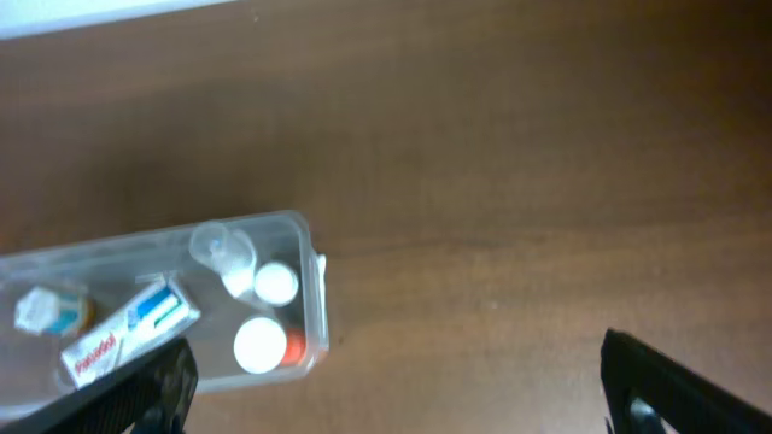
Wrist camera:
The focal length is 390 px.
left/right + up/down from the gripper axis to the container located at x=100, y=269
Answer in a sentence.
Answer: To line the gripper up with the container located at x=100, y=269 in its own frame, it should move 28.3 cm to the left and 13.9 cm down.
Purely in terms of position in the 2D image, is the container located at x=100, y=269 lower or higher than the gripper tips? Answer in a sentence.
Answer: In the 2D image, the container located at x=100, y=269 appears higher than the gripper tips.
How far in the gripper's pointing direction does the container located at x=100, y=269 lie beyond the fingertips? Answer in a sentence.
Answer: To be level with the container located at x=100, y=269, the gripper must still advance 25.6 cm.
